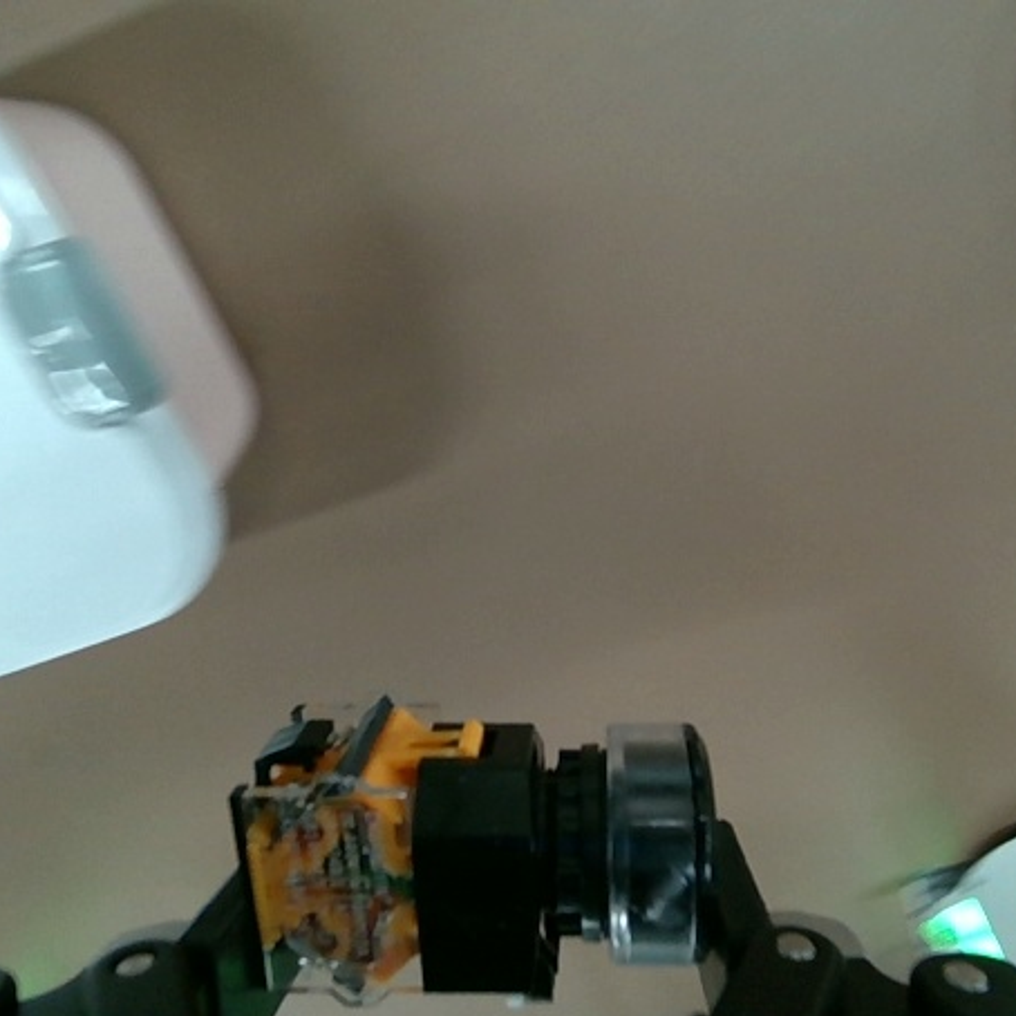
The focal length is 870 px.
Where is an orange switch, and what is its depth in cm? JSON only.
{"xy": [439, 847], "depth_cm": 11.9}
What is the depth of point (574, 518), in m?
0.52
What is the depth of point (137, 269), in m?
0.38
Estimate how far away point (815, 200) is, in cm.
42.8
